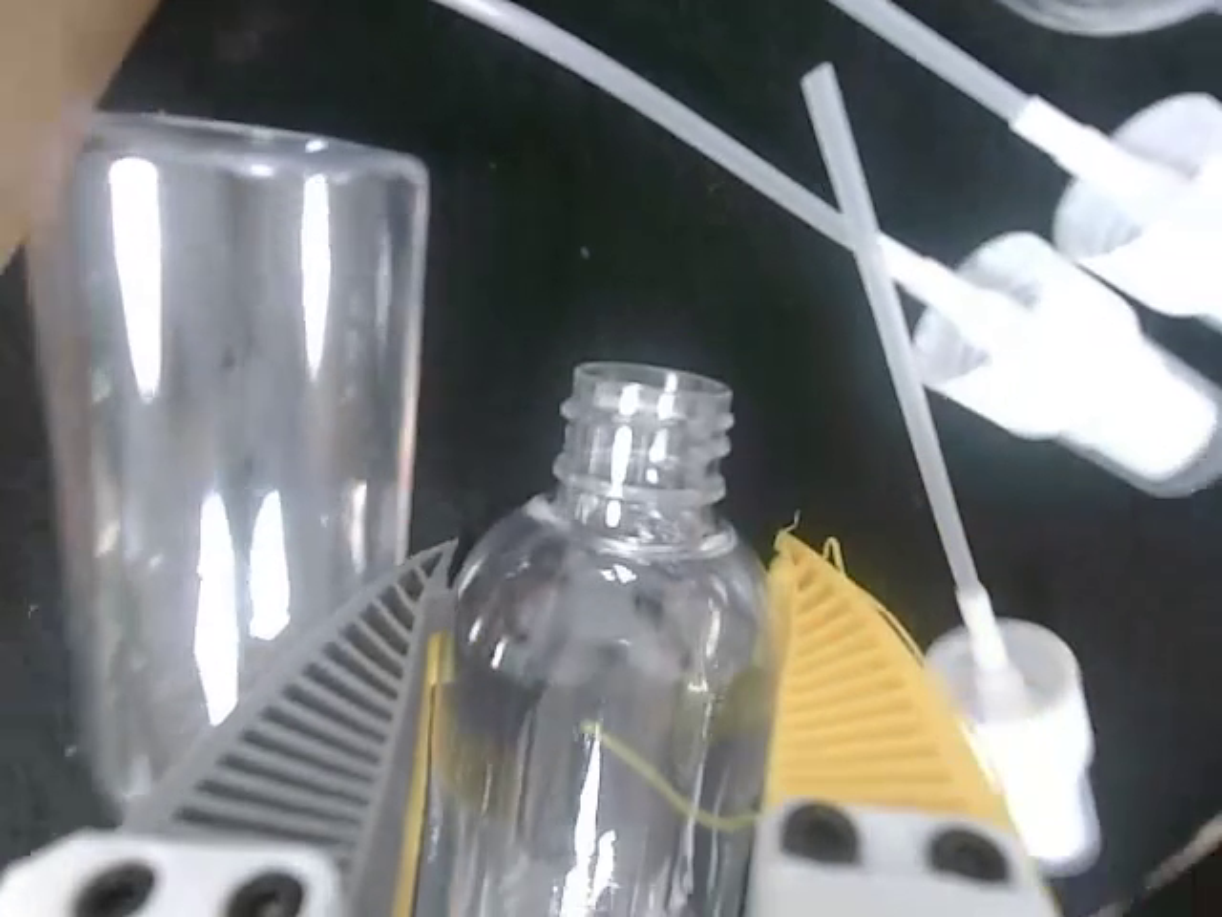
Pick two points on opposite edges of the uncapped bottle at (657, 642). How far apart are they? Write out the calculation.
Actual size ≈ 4.8 cm
Edges: (455, 638), (766, 645)
Size in the image = √((766 - 455)² + (645 - 638)²) = 311 px
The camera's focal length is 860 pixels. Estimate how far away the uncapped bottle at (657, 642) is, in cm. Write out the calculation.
Depth = focal length · actual size / size in the image = 860 · 4.8 / 311 = 13.3 cm
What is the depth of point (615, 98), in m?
0.130
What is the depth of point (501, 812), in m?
0.130
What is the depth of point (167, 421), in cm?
14.2
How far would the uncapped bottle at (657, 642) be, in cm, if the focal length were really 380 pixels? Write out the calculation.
Depth = focal length · actual size / size in the image = 380 · 4.8 / 311 = 5.9 cm
